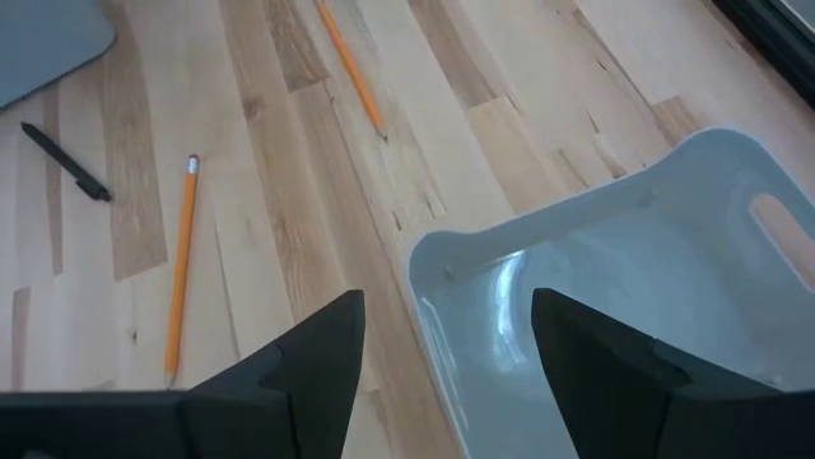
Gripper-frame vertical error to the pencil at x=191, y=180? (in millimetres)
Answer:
25 millimetres down.
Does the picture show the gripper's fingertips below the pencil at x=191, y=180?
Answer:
Yes.
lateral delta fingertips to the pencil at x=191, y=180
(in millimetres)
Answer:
192 millimetres left.
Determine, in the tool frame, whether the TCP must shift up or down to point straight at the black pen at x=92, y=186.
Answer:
Down.
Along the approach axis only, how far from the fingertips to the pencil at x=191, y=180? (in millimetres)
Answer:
242 millimetres.
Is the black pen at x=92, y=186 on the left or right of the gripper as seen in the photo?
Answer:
Left.
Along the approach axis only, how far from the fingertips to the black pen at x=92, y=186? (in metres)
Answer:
0.25 metres.
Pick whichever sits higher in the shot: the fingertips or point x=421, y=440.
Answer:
The fingertips.
